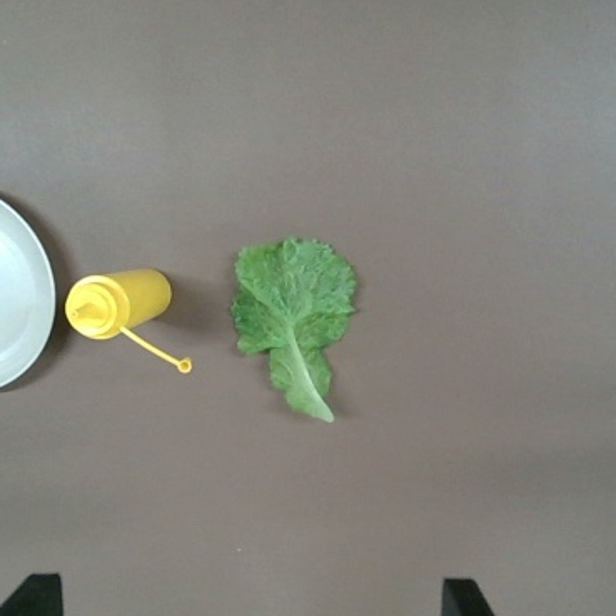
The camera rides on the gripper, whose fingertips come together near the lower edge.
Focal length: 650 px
Q1. Left or right: which way must the jaws travel to line up with the yellow squeeze bottle at (x=114, y=304)?
A1. Left

Q2. Shift the hand to face the leaf at (x=291, y=309): how much over and up or down (inches)? Roughly is fine. Write numbers in words.
A2. Right zero inches / up two inches

Q3. In the approach direction, what's the distance between the fingertips and the yellow squeeze bottle at (x=114, y=304) (inches)? Roughly is fine. Write numbers in words.
A3. Twelve inches

Q4. How far from the camera would you say the leaf at (x=291, y=309) is (inches)? Roughly is fine. Write numbers in words.
A4. Twenty-three inches

